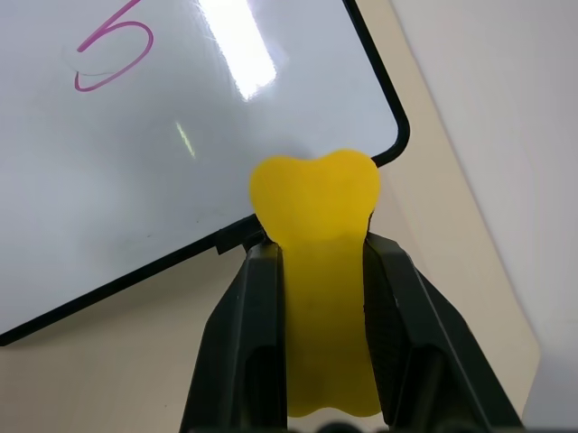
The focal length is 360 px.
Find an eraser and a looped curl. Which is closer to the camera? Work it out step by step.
Eraser: pixel (314, 256), depth: about 8.6 cm
Looped curl: pixel (109, 56), depth: about 14.2 cm
Compare the depths: 8.6 < 14.2
Answer: eraser
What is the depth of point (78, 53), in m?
0.142
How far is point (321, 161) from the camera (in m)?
0.091
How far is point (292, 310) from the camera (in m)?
0.084
